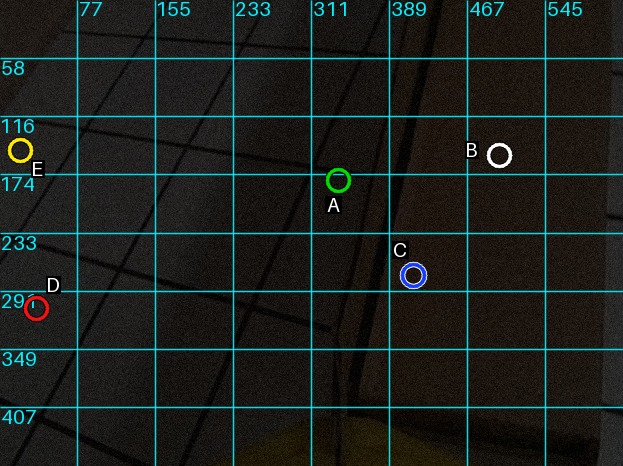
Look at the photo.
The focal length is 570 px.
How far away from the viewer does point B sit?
14.1 centimeters
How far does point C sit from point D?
31.8 centimeters
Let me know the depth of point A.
35.4 centimeters
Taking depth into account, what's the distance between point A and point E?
27.2 centimeters
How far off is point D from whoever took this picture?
37.1 centimeters
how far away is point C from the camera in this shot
13.0 centimeters
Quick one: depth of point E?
45.7 centimeters
